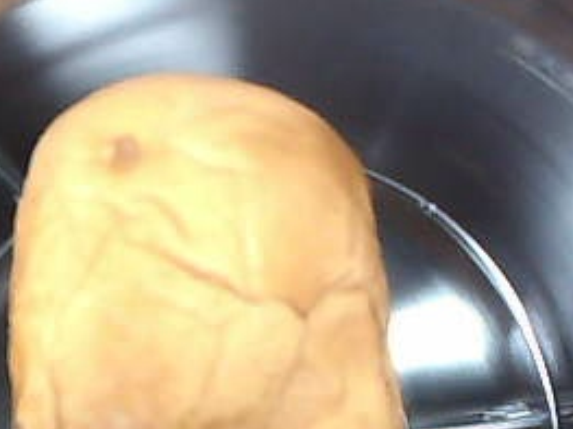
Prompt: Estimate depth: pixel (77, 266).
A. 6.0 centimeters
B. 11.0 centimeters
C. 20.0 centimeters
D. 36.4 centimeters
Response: B. 11.0 centimeters

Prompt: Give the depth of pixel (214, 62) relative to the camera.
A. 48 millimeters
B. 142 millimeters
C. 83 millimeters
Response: B. 142 millimeters

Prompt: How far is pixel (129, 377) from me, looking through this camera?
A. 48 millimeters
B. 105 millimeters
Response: B. 105 millimeters

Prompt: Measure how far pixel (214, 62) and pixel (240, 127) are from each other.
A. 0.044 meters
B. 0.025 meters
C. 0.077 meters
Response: B. 0.025 meters

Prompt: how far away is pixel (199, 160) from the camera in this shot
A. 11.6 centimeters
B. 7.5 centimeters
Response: A. 11.6 centimeters

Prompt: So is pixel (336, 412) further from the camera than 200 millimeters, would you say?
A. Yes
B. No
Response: B. No

